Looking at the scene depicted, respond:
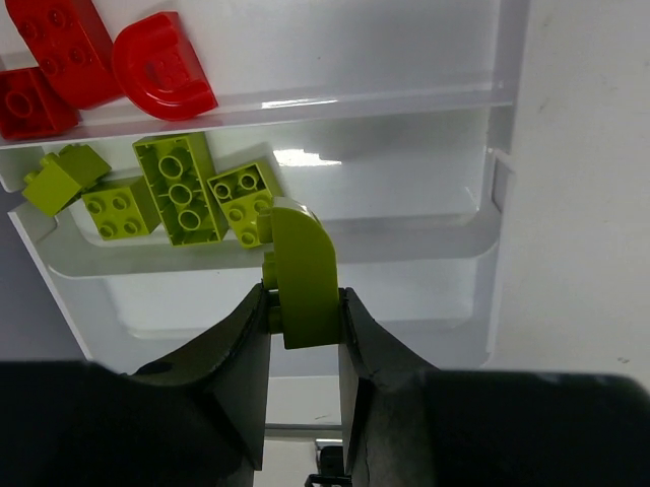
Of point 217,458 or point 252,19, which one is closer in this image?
point 217,458

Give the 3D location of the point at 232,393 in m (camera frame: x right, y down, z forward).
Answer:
(-0.017, 0.028, 0.075)

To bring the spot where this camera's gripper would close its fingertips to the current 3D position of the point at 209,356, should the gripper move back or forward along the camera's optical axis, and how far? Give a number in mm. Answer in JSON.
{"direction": "back", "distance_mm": 68}

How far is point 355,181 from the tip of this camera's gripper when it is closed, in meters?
0.10

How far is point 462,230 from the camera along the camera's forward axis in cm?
23.9

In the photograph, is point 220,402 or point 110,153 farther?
point 110,153

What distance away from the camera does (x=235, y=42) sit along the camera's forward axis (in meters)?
0.20

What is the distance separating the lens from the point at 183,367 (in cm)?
7.4

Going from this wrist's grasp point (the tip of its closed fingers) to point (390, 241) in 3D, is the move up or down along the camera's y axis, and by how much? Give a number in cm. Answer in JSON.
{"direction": "up", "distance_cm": 2.0}

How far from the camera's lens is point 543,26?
0.629ft

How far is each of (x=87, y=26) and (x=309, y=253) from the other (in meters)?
0.17

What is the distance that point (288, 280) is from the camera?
126 mm

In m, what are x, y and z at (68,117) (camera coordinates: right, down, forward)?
(-0.138, -0.070, 0.213)

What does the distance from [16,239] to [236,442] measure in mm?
255

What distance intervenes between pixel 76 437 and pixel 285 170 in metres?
0.21

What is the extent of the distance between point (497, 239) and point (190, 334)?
229mm

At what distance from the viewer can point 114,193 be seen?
0.23 metres

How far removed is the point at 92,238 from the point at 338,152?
0.17 m

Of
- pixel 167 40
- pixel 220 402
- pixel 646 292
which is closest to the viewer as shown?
pixel 220 402

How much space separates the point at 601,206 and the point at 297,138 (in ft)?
0.61

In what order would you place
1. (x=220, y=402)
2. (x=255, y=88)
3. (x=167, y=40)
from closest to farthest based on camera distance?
(x=220, y=402)
(x=167, y=40)
(x=255, y=88)

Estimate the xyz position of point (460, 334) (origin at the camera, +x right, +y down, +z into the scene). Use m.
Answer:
(0.099, 0.064, 0.287)

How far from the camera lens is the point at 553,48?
19.6 centimetres

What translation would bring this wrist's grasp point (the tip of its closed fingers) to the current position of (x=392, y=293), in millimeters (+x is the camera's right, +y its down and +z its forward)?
(53, 15, 123)

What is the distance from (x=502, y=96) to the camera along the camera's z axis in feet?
0.67

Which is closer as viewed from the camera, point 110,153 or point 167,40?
point 167,40

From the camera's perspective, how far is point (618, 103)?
207 mm
